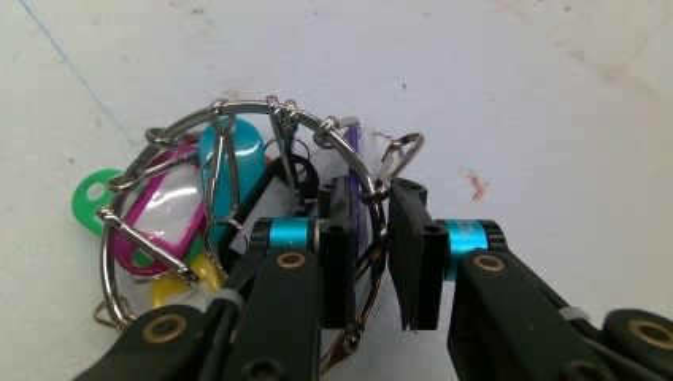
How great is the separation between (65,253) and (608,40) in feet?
0.838

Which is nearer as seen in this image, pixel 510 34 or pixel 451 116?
pixel 451 116

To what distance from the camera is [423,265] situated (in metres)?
0.077

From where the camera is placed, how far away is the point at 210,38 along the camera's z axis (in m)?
0.162

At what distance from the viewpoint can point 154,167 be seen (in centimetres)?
9.1

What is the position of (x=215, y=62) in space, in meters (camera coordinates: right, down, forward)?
(-0.055, -0.058, 0.156)

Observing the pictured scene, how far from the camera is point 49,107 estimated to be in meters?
0.144

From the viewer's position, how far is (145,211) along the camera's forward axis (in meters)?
0.102

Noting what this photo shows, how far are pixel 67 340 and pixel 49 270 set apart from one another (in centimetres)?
2.6

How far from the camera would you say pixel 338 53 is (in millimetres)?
161

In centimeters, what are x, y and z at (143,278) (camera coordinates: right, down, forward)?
(-6.1, 2.8, 10.9)

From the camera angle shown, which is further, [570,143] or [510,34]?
[510,34]

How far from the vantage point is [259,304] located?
0.059 m

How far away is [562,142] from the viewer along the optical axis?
14.6 centimetres

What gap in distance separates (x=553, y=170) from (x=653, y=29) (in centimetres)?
10.8

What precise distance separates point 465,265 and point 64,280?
0.130 meters

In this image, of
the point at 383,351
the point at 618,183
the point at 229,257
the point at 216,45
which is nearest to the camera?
the point at 229,257
